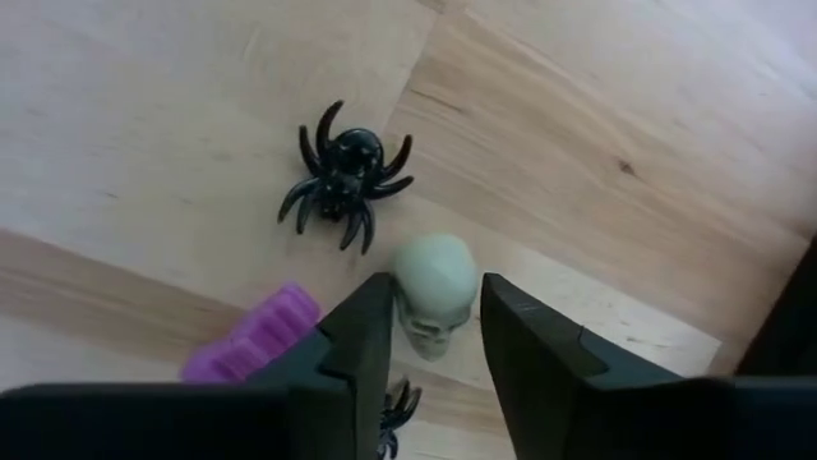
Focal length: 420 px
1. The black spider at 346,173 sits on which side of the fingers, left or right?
left
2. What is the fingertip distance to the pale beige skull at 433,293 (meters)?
approx. 0.009 m
